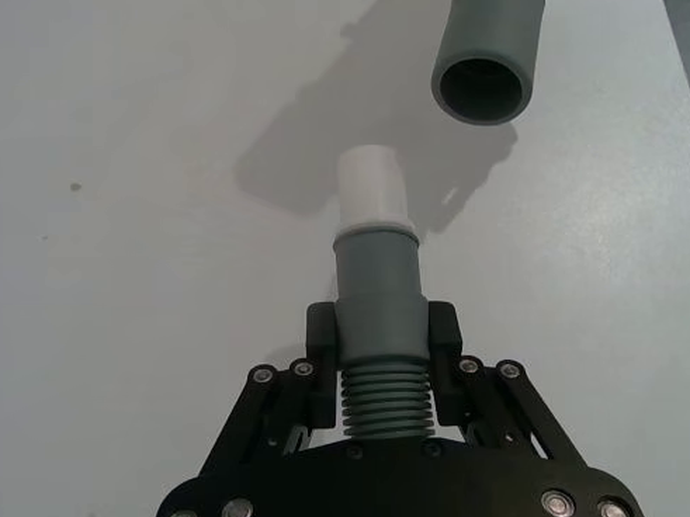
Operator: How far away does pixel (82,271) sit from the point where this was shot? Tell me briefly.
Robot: Pixel (82,271) sits about 25.7 centimetres away.
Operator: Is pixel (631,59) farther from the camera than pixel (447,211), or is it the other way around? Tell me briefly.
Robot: Pixel (631,59), by depth.
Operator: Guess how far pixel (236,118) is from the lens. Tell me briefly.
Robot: 30.2 centimetres from the camera.
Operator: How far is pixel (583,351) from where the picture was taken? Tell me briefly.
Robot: Estimated at 23.2 centimetres.
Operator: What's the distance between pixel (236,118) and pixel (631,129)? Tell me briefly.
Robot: I get 21.0 centimetres.
